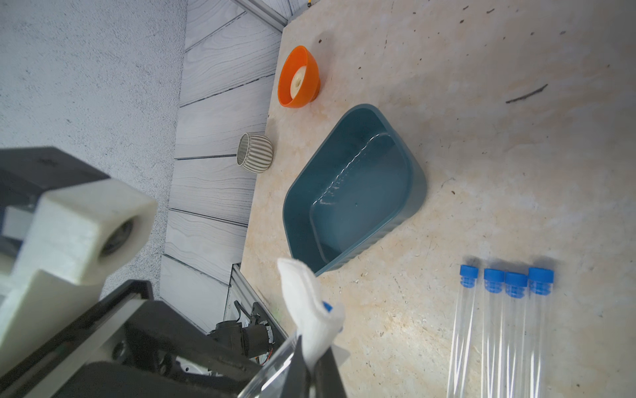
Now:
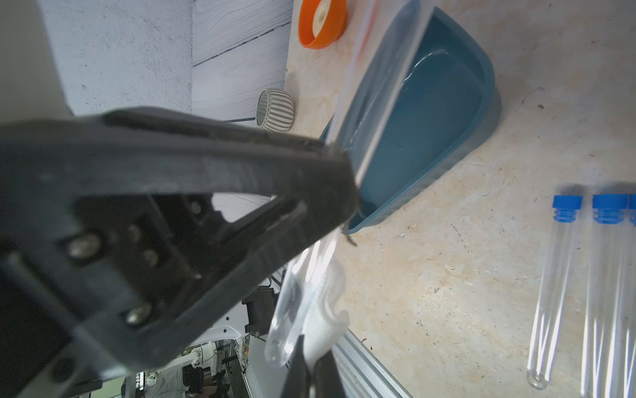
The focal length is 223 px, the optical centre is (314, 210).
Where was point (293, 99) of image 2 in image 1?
[272, 142]
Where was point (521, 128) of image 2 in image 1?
[441, 206]
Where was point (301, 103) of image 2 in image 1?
[279, 147]
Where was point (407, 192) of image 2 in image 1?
[356, 249]
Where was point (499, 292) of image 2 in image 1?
[427, 340]
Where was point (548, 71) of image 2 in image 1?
[457, 167]
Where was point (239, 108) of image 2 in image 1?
[221, 145]
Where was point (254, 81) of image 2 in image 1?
[237, 122]
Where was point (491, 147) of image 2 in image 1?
[421, 217]
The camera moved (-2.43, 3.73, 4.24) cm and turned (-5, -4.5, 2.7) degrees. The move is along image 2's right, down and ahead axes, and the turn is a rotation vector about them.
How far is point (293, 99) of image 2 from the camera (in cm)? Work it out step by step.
Same point in image 1: (272, 142)
Lens distortion: small, but non-square pixels can throw off triangulation
Estimated depth ~ 55.6 cm
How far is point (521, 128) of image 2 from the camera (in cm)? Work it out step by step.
Same point in image 1: (441, 206)
Lens distortion: small
With the camera's turn undone = (441, 206) rotated by (5, 4.5, -2.7) degrees = (465, 179)
Disparity in x = 465 - 521 = -56 px
Pixels from centre = 465 - 314 = 151 px
Depth = (focal length * move right - pixels from centre * move ahead) / disparity = (223 * (-2.43) - 151 * 4.24) / (-56) = (-541.89 - 640.24) / (-56) = -1182.13 / (-56) = 21.1 cm
